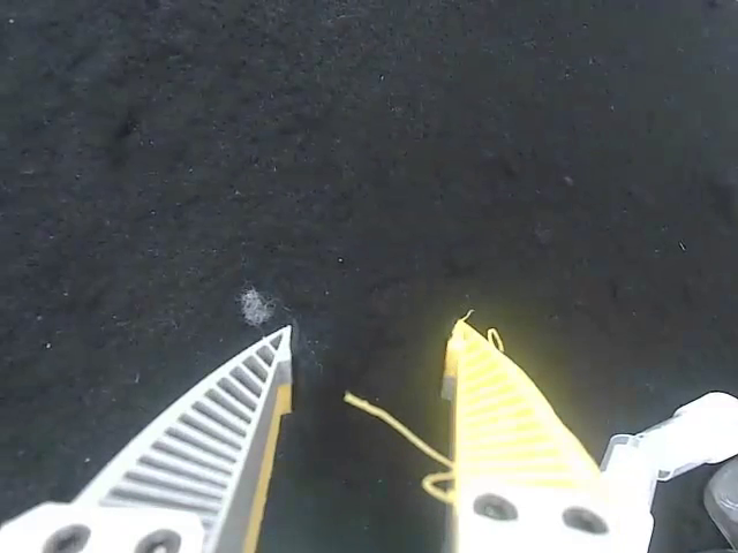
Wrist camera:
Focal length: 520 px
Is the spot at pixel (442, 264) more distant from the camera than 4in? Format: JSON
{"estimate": true}
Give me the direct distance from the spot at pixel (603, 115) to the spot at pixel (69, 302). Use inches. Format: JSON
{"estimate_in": 9.2}
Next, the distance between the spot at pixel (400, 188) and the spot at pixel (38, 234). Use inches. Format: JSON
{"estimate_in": 4.7}
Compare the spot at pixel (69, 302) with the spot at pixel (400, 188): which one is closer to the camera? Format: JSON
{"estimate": "spot at pixel (69, 302)"}
